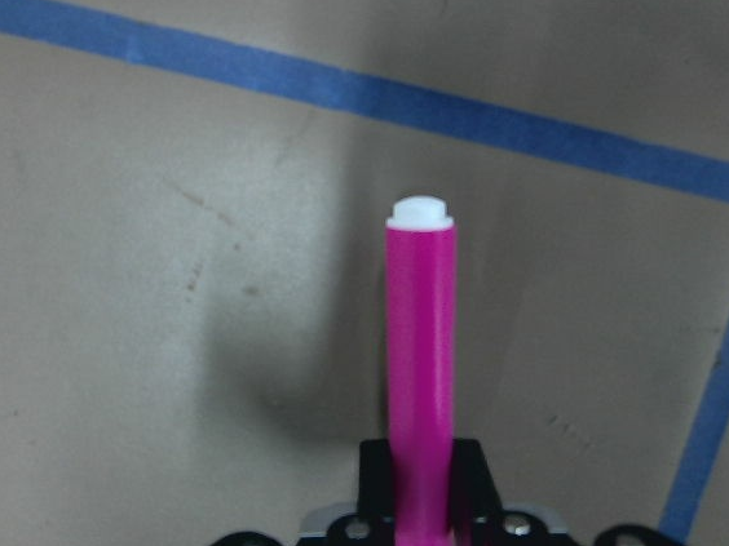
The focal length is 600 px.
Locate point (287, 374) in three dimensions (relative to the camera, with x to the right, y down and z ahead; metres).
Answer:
(-0.022, 0.030, 0.175)

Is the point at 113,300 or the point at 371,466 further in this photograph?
the point at 113,300

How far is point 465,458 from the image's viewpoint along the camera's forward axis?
0.476 feet

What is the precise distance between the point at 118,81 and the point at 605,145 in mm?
126

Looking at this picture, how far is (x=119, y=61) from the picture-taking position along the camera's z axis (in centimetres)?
15.2

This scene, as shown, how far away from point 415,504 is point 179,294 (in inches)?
3.34

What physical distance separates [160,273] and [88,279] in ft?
0.067

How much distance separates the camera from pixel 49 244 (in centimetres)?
16.5

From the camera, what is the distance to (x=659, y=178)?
0.509 feet

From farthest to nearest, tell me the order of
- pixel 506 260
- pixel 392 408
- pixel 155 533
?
pixel 155 533, pixel 506 260, pixel 392 408

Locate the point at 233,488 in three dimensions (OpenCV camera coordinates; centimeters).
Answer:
(-4.0, 6.5, 18.3)

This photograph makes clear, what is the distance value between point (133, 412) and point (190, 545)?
0.153 feet

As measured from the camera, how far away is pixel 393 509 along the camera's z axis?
0.413ft

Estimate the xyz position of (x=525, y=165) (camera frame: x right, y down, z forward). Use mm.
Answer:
(42, -28, 155)

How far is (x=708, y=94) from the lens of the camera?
15.0 centimetres

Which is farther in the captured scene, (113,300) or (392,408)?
(113,300)

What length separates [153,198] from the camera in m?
0.162

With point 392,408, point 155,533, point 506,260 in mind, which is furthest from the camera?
point 155,533

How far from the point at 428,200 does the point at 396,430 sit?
0.053m

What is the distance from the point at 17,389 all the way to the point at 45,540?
5.0cm

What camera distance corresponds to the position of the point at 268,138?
0.156 metres

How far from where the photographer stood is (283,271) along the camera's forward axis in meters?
0.167
